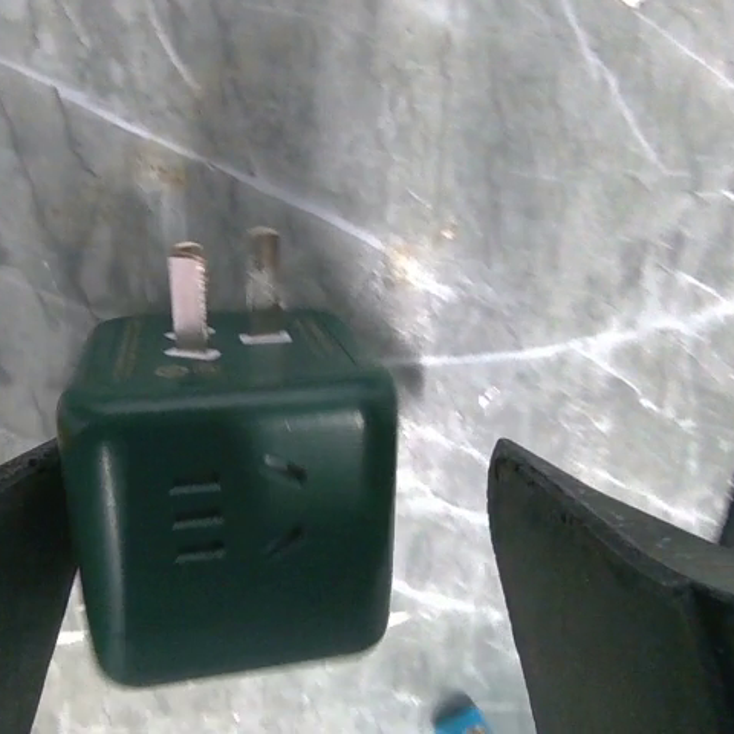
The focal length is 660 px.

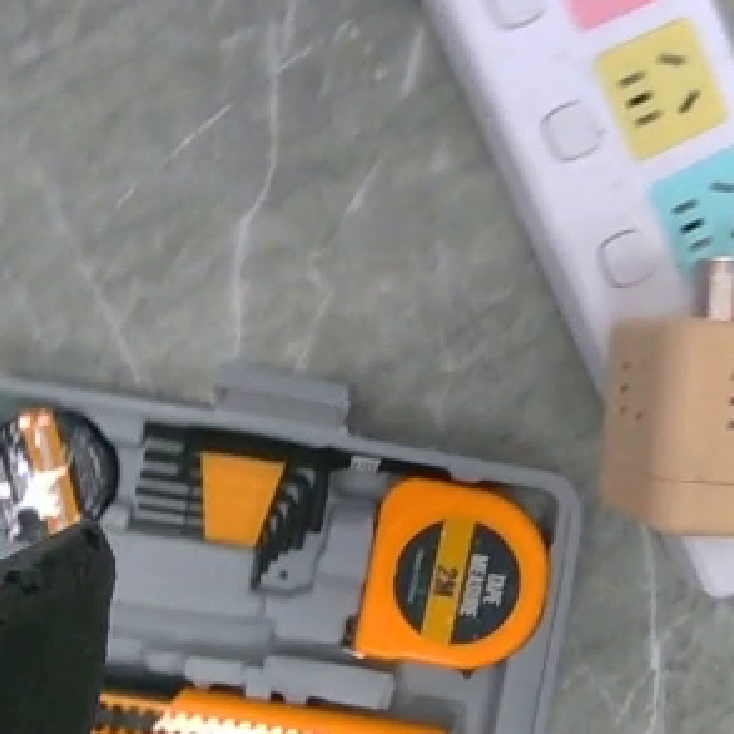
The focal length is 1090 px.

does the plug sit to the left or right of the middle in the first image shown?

left

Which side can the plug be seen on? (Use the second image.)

right

